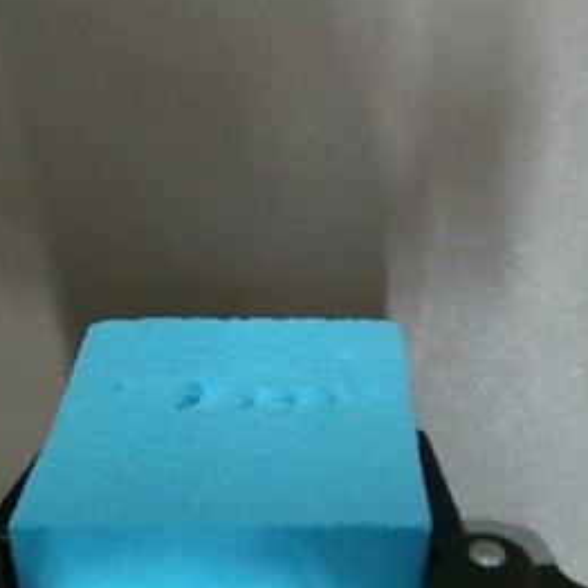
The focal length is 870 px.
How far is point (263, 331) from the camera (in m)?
0.16
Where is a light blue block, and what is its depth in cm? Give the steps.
Pixel: (223, 519)
Edges: (19, 509), (427, 509)
Span in pixels = 427 - 19 = 408 px
Physical span ≈ 5.5 cm
Distance from the camera = focal length · physical span / span in pixels = 870 · 5.5 / 408 = 11.7 cm
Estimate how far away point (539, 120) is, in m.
0.16
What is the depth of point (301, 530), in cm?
11.4
